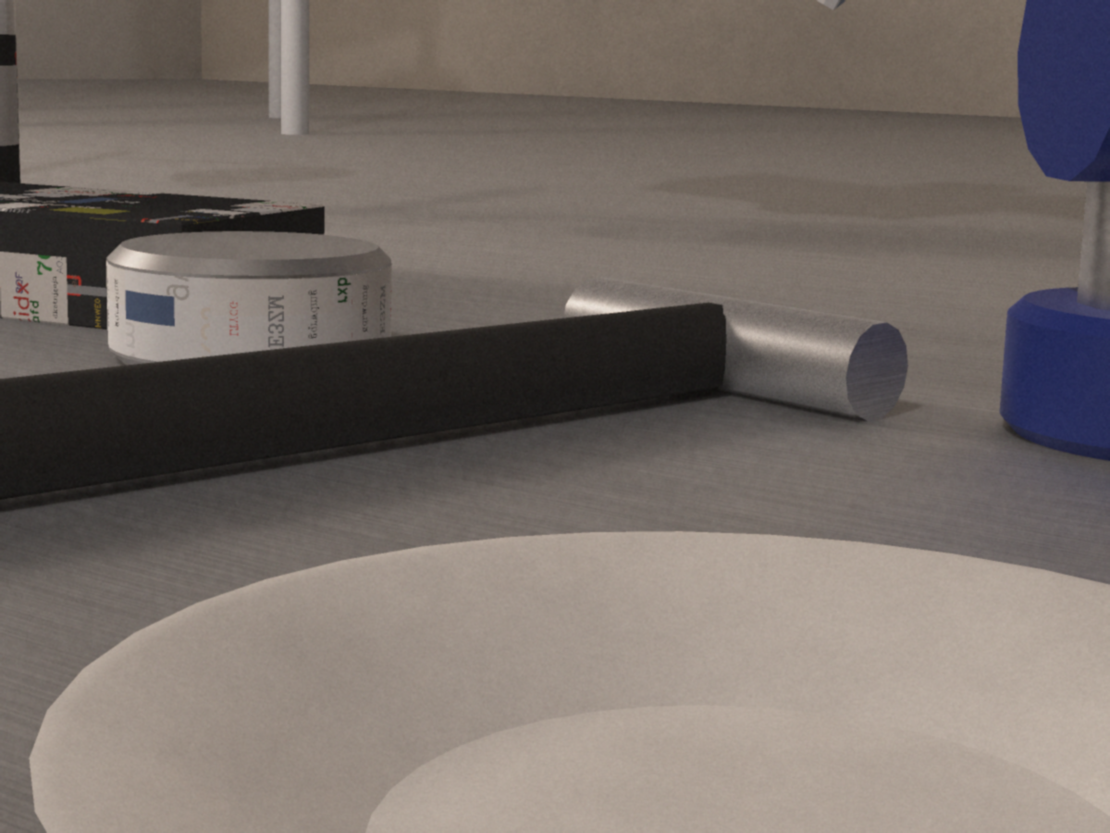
- I want to know how far the spot at (x=842, y=306) is from the camera. Roughly is fine. Tell me briefly.
- Close to 714 mm.
- Estimate how far from the lens the can at pixel (x=243, y=293) is. Roughly is fine. Tell me briefly.
- The can at pixel (x=243, y=293) sits about 516 mm away.
- Which of the spot at (x=304, y=40) and the hammer at pixel (x=437, y=384) is at the greater distance from the camera? Tell me briefly.
- The spot at (x=304, y=40), it's more distant.
- camera to the spot at (x=30, y=210) distance pls
Roughly is fine. Tell me briefly.
- Depth: 615 mm.
- At what distance from the camera does the spot at (x=583, y=515) appear? Roughly is fine. Tell me briefly.
- It's about 386 mm away.
- Estimate the camera's range to the spot at (x=28, y=817). Roughly is fine. Tell me briefly.
- I'd estimate 231 mm.
